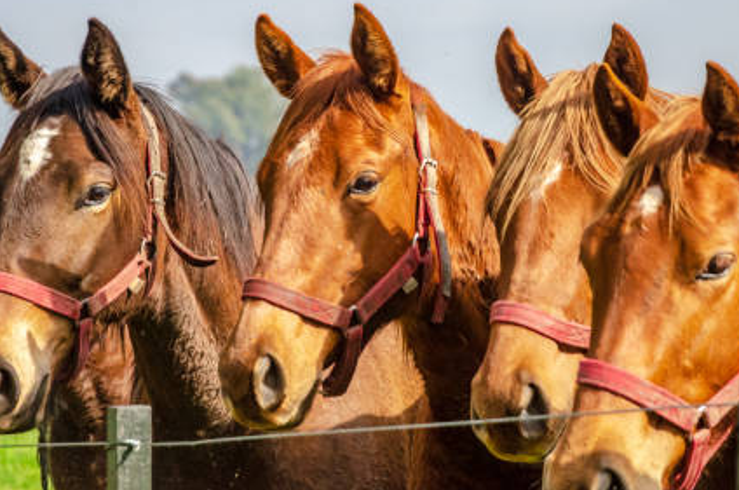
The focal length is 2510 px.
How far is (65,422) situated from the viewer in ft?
33.2

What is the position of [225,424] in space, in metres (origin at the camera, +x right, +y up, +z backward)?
(-0.53, -0.67, -9.30)

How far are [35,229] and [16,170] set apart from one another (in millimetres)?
305

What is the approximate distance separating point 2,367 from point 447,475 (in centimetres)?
150

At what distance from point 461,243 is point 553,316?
4.53ft

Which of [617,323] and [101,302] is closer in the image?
[617,323]

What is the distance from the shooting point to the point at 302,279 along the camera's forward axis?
7642mm

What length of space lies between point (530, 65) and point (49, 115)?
1.78 m

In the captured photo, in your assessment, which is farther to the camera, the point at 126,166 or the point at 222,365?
the point at 126,166

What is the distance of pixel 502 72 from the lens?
885 cm

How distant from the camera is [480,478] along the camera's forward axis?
821 cm

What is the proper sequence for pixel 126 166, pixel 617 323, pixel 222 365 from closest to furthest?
pixel 617 323
pixel 222 365
pixel 126 166

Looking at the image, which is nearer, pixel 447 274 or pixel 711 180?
pixel 711 180

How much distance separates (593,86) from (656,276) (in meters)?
1.44

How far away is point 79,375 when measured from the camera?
31.8 ft

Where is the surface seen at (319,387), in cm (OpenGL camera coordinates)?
(-16, -45, -784)

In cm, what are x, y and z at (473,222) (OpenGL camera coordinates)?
(35, 8, -843)

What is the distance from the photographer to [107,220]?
8904 mm

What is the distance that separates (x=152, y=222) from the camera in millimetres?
9178

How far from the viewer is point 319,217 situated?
25.5 ft

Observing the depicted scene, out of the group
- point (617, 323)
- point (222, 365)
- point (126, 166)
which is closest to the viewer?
point (617, 323)

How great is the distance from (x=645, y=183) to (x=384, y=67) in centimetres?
220

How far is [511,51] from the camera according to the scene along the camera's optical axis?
8.72 meters
